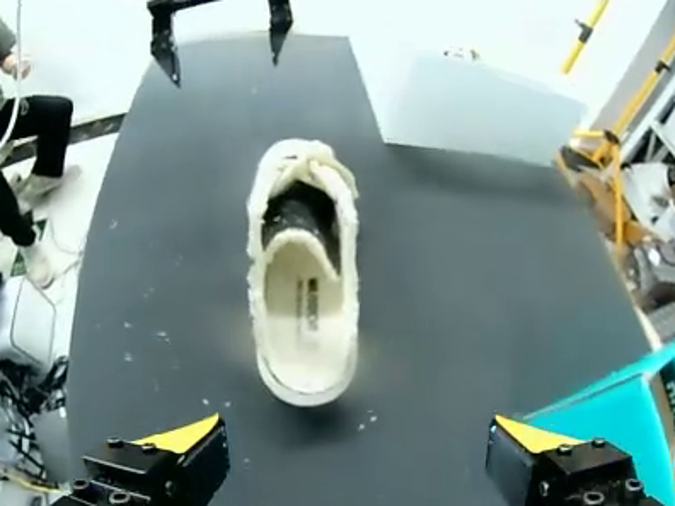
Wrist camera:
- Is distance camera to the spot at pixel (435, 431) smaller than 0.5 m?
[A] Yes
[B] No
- A
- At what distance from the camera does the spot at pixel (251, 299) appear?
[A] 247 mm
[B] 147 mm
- A
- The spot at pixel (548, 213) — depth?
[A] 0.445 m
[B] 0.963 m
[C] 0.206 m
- A
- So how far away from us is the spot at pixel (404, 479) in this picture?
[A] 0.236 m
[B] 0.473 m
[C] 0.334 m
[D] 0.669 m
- A
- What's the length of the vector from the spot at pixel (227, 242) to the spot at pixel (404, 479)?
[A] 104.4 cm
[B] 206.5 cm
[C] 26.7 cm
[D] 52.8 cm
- C
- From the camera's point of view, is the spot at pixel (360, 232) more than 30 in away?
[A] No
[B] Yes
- A
